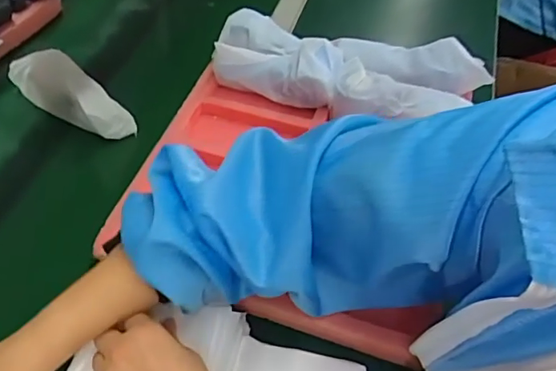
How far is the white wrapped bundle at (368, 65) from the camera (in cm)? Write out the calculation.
Endpoints: (215, 44), (493, 82)
True span ~ 34.9 cm
Span in pixels = sqrt((493 - 215)**2 + (82 - 44)**2) = 281 px
Focal length ~ 510 px
Depth = focal length * true span / span in pixels = 510 * 34.9 / 281 = 63.3 cm
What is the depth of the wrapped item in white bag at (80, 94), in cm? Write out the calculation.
Endpoints: (25, 55), (119, 139)
True span ~ 16.5 cm
Span in pixels = sqrt((119 - 25)**2 + (139 - 55)**2) = 126 px
Depth = focal length * true span / span in pixels = 510 * 16.5 / 126 = 66.8 cm
